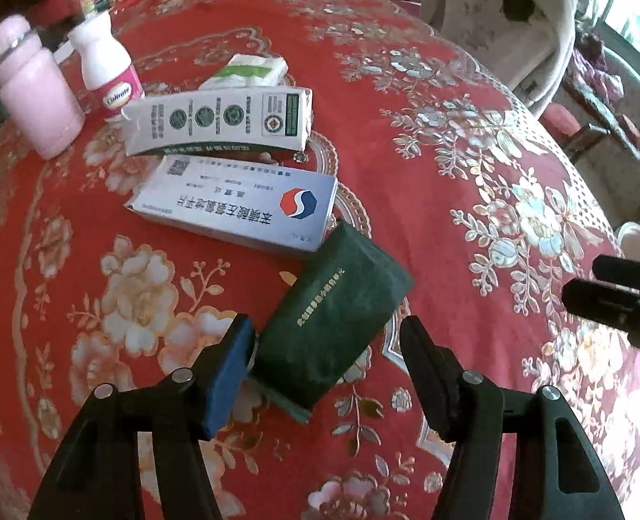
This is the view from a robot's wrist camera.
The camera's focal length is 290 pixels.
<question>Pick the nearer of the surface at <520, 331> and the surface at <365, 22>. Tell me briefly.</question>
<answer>the surface at <520, 331></answer>
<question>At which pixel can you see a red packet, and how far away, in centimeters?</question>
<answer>The camera can't see the red packet from here.</answer>
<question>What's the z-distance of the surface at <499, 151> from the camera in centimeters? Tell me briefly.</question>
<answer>Roughly 19.3 centimeters.</answer>
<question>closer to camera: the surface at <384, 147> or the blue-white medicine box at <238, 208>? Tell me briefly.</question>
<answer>The blue-white medicine box at <238, 208> is the nearer one.</answer>
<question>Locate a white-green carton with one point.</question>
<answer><220, 121></answer>
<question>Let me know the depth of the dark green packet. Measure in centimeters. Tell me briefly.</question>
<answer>Somewhere near 11.4 centimeters.</answer>
